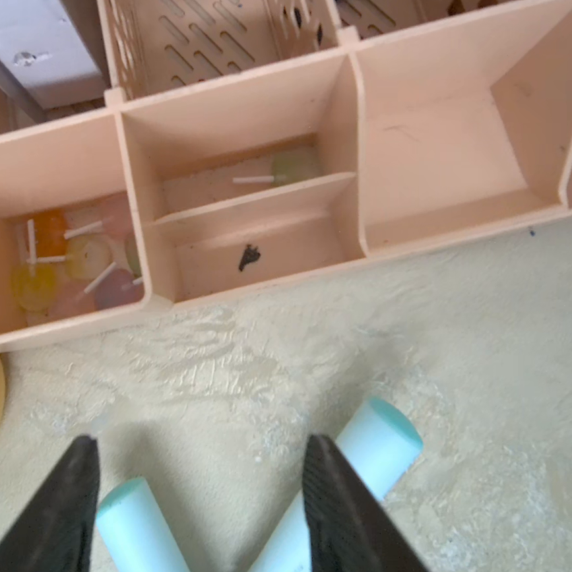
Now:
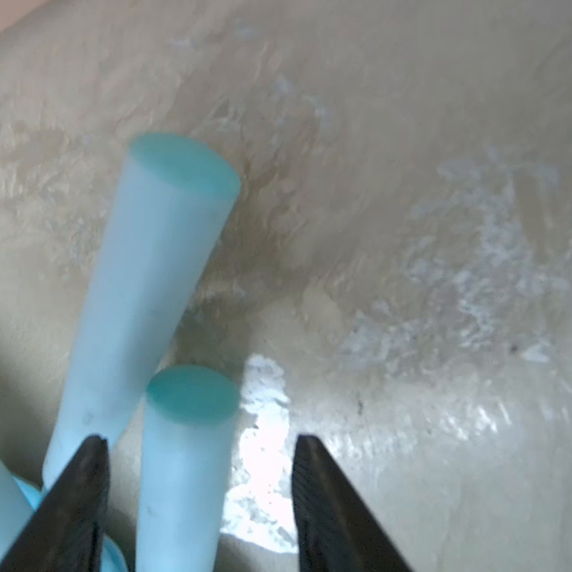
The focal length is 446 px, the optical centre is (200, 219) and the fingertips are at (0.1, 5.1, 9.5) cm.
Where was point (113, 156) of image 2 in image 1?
[308, 386]
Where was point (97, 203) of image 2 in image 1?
[291, 413]
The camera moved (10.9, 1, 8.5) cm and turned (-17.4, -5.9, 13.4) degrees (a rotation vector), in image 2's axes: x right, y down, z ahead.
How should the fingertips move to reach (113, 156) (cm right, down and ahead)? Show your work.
Same point in image 1: (308, 386)
Lens distortion: small
Without the rotation = (308, 386) rotated by (17.4, 5.9, -13.4) degrees = (370, 214)
Disparity in x = 370 − 113 = 257 px
Pixels from centre = 370 − 200 = 170 px
Depth = (focal length × move right − pixels from centre × move ahead) ÷ disparity = (446 × 10.9 − 170 × 8.5) ÷ 257 = (4861.4 − 1445) ÷ 257 = 3416.4 ÷ 257 = 13.3 cm
Right of the camera ≈ -2.6 cm
Down from the camera ≈ -1.7 cm
From the fingertips = (right, down, depth) − fingertips = (-2.6, -1.7, 13.3) − (0.1, 5.1, 9.5) = (-2.7, -6.8, 3.8) cm
Is that point where the fingertips would close? no
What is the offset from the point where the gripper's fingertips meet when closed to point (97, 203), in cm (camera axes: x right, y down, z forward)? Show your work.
Same point in image 1: (291, 413)
Lens distortion: small
Without the rotation = (291, 413) rotated by (17.4, 5.9, -13.4) degrees = (357, 241)
Disparity in x = 357 − 97 = 260 px
Pixels from centre = 357 − 200 = 157 px
Depth = (focal length × move right − pixels from centre × move ahead) ÷ disparity = (446 × 10.9 − 157 × 8.5) ÷ 260 = (4861.4 − 1334.5) ÷ 260 = 3526.9 ÷ 260 = 13.6 cm
Right of the camera = (x − centre x) × depth ÷ focal length = (97 − 200) × 13.6 ÷ 446 = -3.1 cm
Down from the camera = (y − centre y) × depth ÷ focal length = (203 − 219) × 13.6 ÷ 446 = -0.5 cm
From the fingertips = (right, down, depth) − fingertips = (-3.1, -0.5, 13.6) − (0.1, 5.1, 9.5) = (-3.2, -5.6, 4.1) cm
Is that point where the fingertips would close? no
